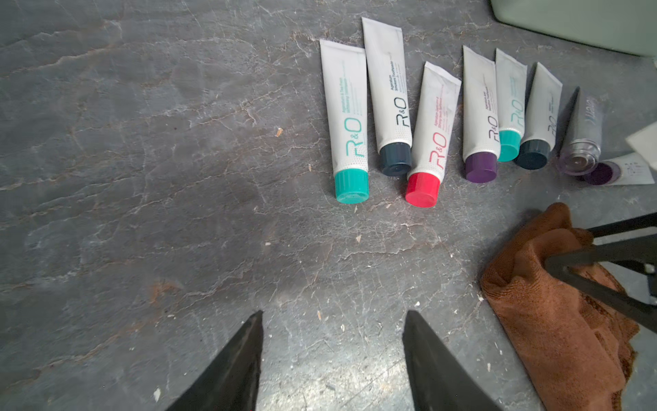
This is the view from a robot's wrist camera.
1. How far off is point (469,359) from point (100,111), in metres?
Estimated: 0.36 m.
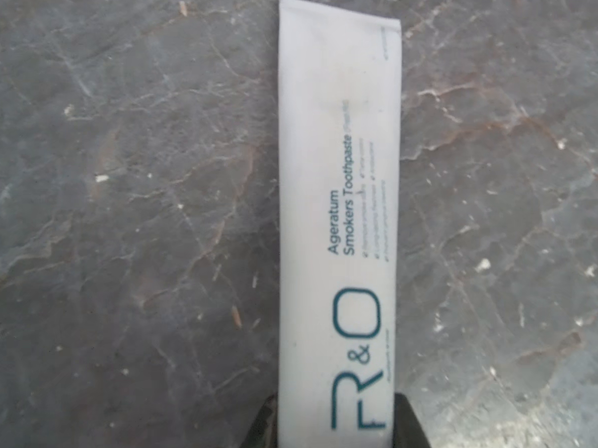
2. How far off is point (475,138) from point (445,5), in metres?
Estimated: 0.06 m.
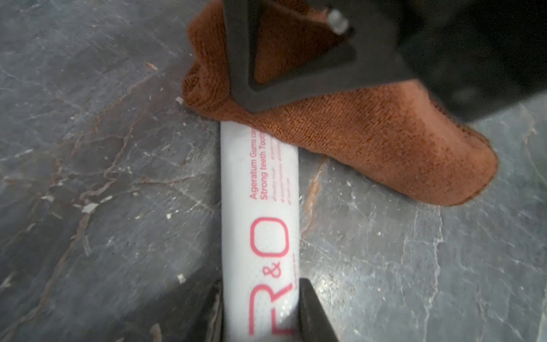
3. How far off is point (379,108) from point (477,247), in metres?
Estimated: 0.13 m.
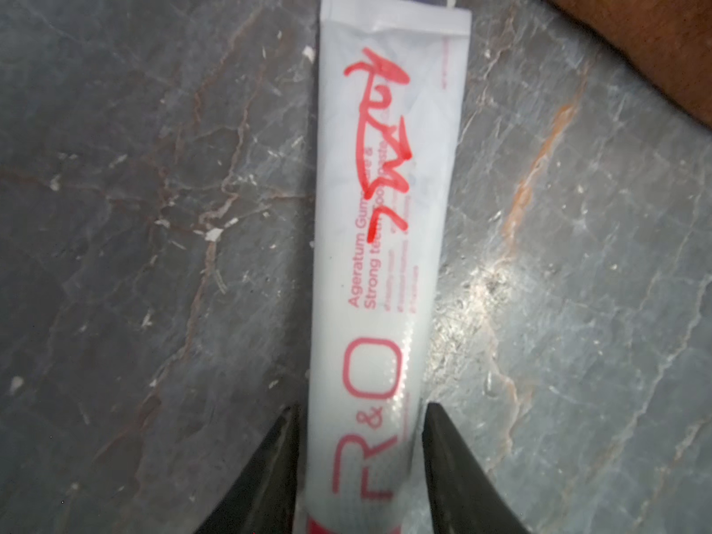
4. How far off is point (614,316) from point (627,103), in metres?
Estimated: 0.08 m.
